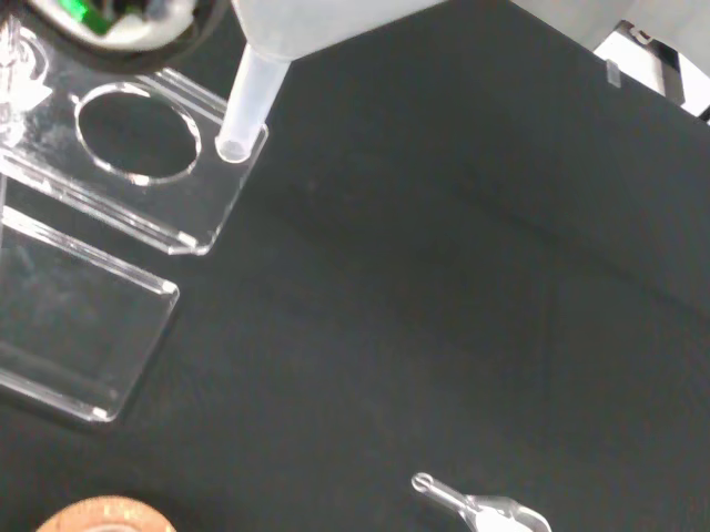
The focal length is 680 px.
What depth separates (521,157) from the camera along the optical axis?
2.211ft

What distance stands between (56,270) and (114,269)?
0.108 ft

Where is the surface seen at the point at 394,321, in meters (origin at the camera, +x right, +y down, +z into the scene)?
(0.027, 0.041, 0.501)

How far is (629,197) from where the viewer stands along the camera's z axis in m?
0.724

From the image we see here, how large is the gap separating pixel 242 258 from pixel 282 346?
0.225 feet

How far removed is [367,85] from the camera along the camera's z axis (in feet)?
2.039

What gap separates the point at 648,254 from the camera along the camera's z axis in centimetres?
68.9

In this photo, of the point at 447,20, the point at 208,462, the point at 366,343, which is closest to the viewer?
the point at 208,462

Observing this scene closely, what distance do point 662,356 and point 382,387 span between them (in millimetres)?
300

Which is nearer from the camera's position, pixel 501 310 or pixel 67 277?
pixel 67 277

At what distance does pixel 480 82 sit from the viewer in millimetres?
705

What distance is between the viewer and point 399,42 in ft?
2.217

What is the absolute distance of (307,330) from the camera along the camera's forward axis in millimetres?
464

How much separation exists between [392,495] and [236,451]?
0.105 metres

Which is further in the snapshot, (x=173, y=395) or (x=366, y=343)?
(x=366, y=343)

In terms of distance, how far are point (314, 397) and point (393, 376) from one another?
65 mm

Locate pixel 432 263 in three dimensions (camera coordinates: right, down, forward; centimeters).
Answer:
(6.0, -0.3, 54.8)

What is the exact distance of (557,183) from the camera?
2.228ft

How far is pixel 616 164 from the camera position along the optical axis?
74.4 centimetres

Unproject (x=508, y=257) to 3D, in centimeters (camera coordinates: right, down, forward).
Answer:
(13.1, -0.8, 59.2)

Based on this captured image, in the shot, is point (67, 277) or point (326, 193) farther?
point (326, 193)

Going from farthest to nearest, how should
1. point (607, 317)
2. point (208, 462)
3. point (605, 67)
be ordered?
point (605, 67)
point (607, 317)
point (208, 462)

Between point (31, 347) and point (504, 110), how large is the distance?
505 mm
